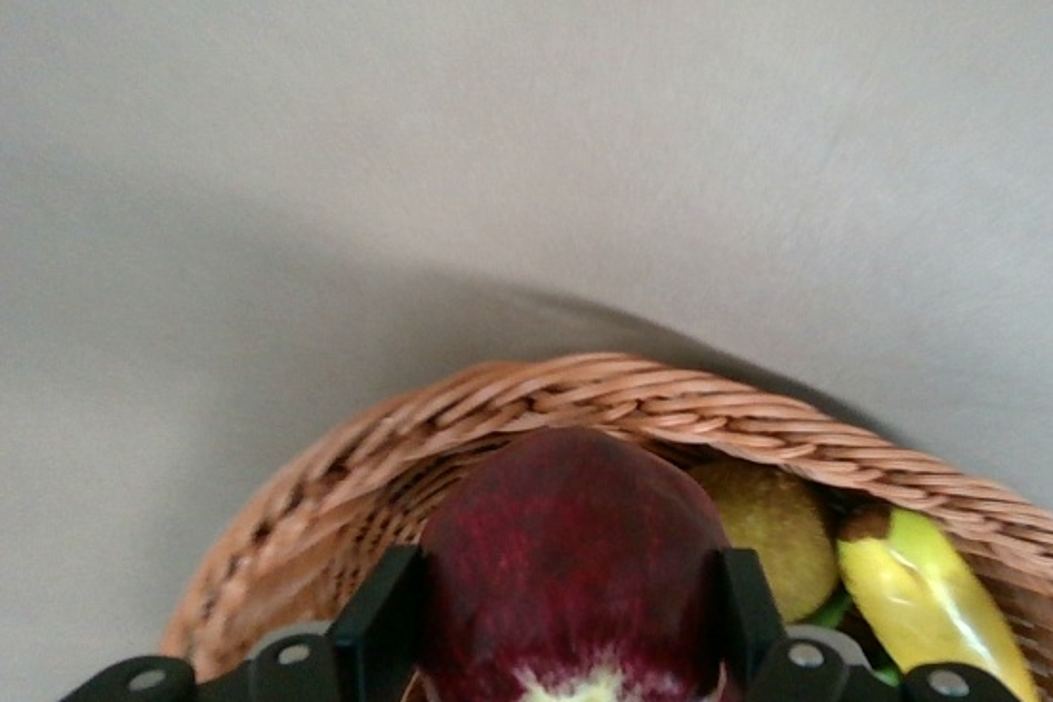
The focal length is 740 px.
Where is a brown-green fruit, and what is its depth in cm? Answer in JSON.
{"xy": [773, 516], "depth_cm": 23.1}
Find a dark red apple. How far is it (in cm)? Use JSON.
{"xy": [569, 662], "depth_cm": 12.2}
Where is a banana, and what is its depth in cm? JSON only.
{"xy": [918, 592], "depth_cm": 23.1}
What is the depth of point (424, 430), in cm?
18.7
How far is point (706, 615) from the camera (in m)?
0.134
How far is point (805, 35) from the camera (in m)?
0.227
